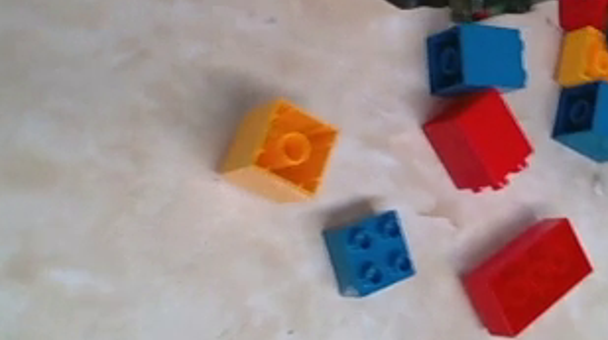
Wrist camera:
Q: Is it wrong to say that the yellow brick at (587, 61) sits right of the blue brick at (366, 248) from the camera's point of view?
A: no
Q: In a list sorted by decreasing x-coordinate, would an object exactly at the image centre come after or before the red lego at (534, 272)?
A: after
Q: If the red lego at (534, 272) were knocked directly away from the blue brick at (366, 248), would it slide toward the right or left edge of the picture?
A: right
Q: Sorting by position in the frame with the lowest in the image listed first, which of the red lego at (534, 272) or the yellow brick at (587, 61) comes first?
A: the red lego
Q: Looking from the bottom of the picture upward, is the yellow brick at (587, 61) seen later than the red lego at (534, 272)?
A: yes
